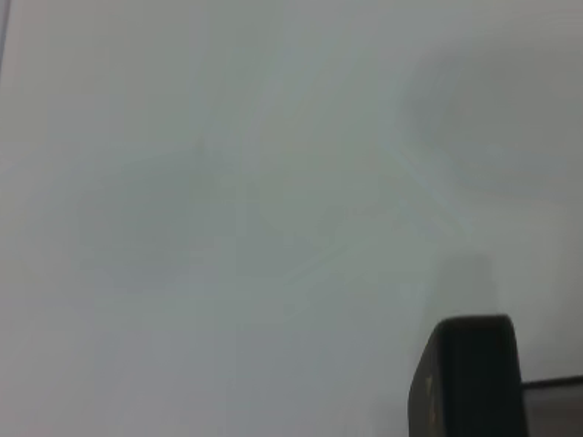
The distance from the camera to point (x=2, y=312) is 391 millimeters.
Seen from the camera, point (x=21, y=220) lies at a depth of 405 millimeters.
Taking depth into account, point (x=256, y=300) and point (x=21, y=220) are 136 millimeters apart.
